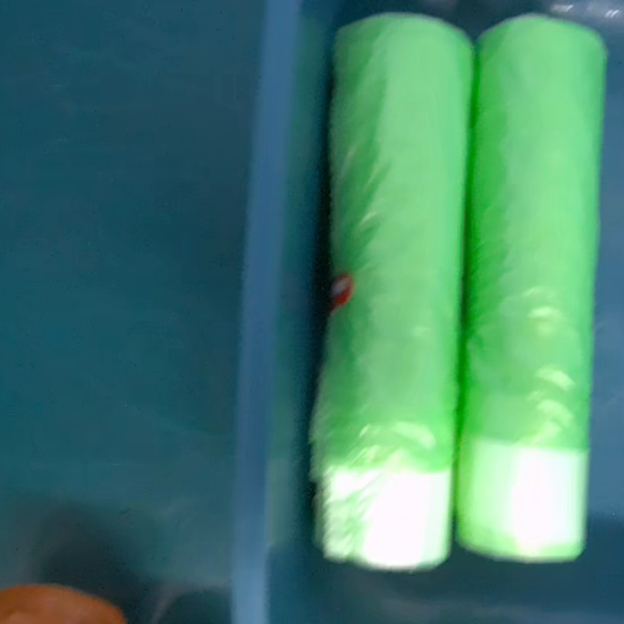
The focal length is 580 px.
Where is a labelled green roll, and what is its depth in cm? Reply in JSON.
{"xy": [541, 58], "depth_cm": 16.9}
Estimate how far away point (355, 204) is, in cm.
16.7
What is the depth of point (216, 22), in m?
0.204
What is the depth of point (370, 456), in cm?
16.2
